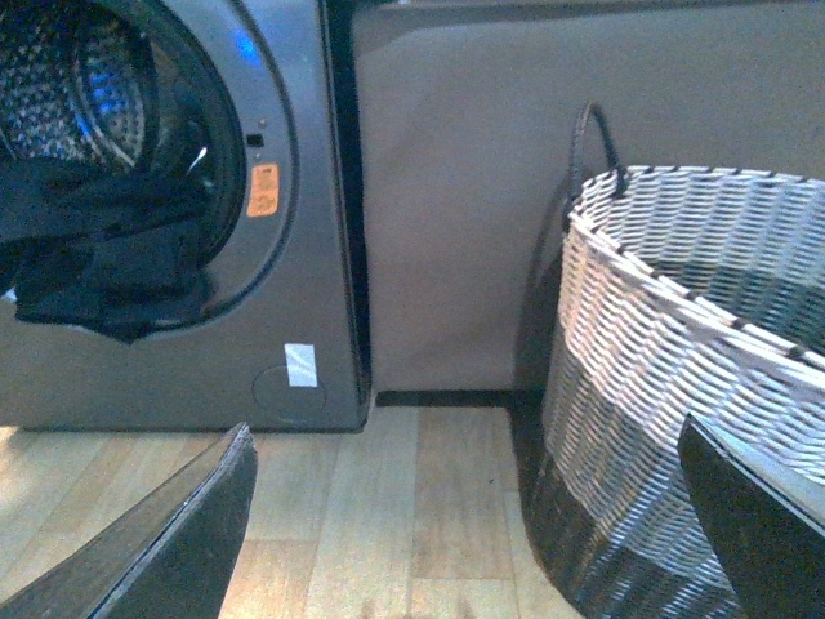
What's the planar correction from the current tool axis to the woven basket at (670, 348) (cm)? 17.2 right, 12.9 down
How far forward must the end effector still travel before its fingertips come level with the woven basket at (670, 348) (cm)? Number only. 22.3
